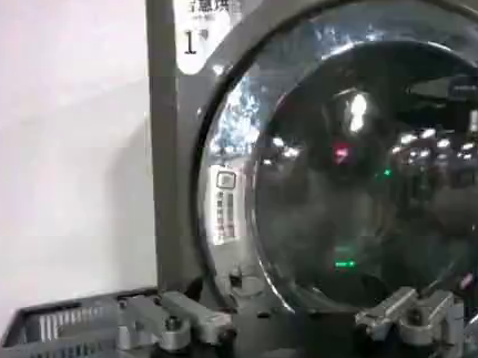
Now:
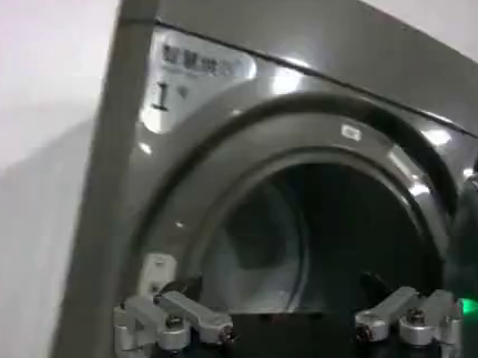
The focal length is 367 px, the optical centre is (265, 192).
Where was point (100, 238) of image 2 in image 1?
[166, 165]
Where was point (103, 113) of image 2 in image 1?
[151, 68]
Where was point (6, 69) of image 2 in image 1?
[106, 56]
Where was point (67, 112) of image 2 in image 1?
hidden
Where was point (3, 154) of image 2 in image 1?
[120, 127]
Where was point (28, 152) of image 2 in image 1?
[136, 121]
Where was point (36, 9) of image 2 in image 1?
out of view
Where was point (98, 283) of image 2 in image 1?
[171, 198]
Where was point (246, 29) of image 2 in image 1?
out of view
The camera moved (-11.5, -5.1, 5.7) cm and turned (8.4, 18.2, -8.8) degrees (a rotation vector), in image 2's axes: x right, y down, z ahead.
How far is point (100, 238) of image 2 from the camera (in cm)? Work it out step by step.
Match in image 1: (166, 165)
Lens distortion: small
Without the rotation = (166, 165) rotated by (-8.4, -18.2, 8.8) degrees = (27, 192)
Parallax in x = 27 − 100 = -73 px
Pixels from centre = 27 − 265 = -238 px
Depth = (focal length × move right − pixels from centre × move ahead) / parallax = (367 × (-11.5) − (-238) × 5.7) / (-73) = (-4220.5 − (-1356.6)) / (-73) = -2863.9 / (-73) = 39.2 cm
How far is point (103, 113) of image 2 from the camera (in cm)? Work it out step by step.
Match in image 1: (151, 68)
Lens distortion: small
Without the rotation = (151, 68) rotated by (-8.4, -18.2, 8.8) degrees = (33, 84)
Parallax in x = 33 − 103 = -70 px
Pixels from centre = 33 − 265 = -232 px
Depth = (focal length × move right − pixels from centre × move ahead) / parallax = (367 × (-11.5) − (-232) × 5.7) / (-70) = (-4220.5 − (-1322.4)) / (-70) = -2898.1 / (-70) = 41.4 cm
